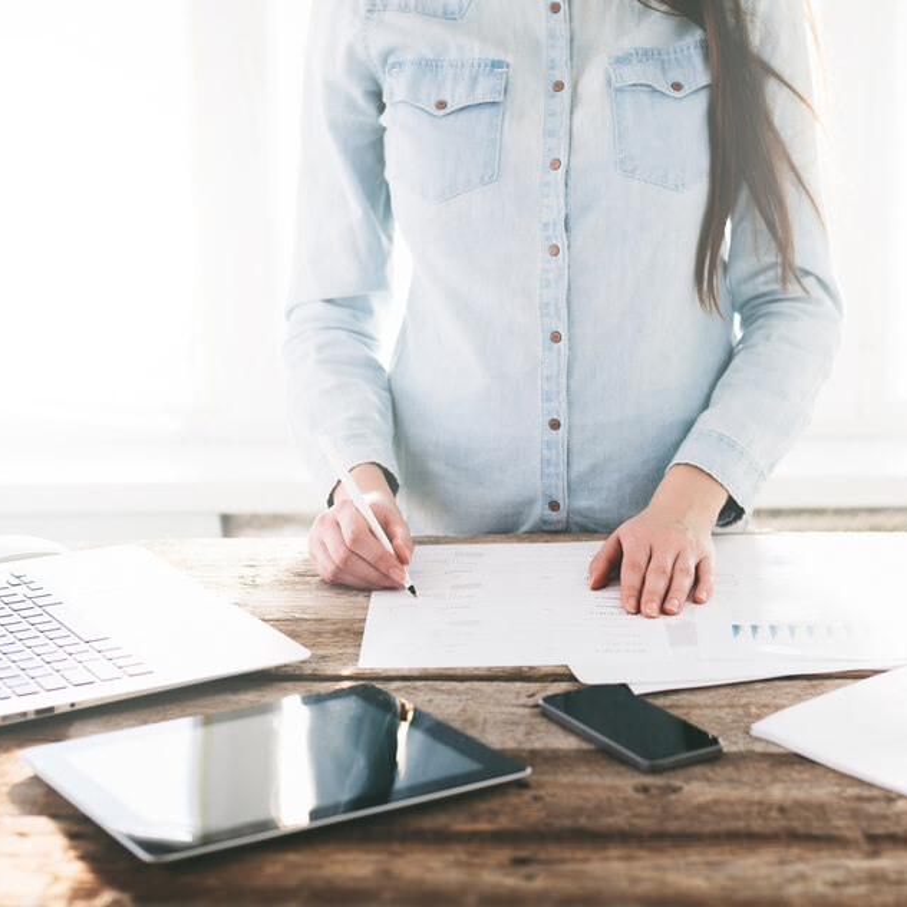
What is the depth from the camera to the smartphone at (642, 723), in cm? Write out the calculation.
Edge pixels: (538, 702), (722, 752)
Real size across the view: about 11.9 cm
Size in pixels = sqrt((722 - 538)^2 + (752 - 702)^2) = 191 px
Focal length: about 1200 px
Depth = focal length * real size / size in pixels = 1200 * 11.9 / 191 = 74.8 cm
